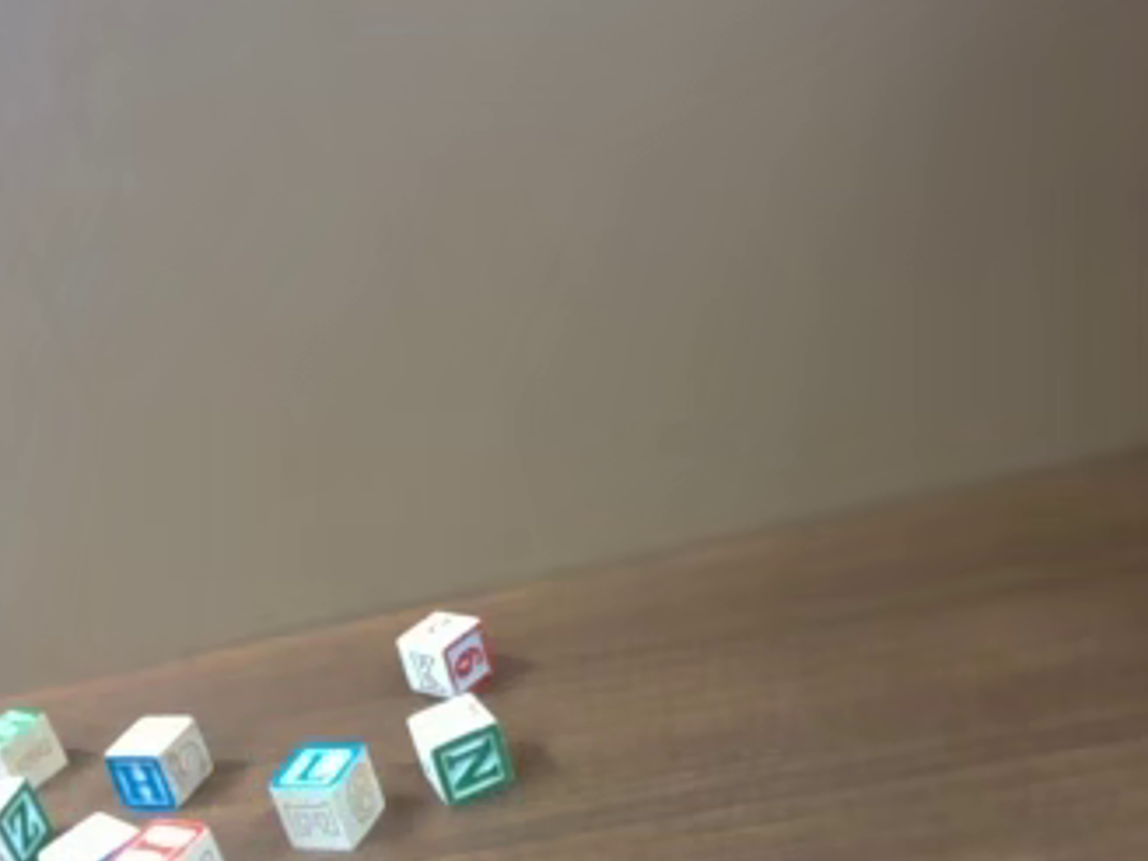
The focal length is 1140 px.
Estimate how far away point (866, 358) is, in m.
0.61
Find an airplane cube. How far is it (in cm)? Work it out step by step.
Pixel: (327, 799)
Edges: (274, 796), (383, 796)
Size in pixels = 383 − 274 = 109 px
Actual size ≈ 4.2 cm
Distance from the camera = focal length × actual size / size in pixels = 1140 × 4.2 / 109 = 43.9 cm
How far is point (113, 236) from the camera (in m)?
0.56
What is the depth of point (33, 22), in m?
0.52
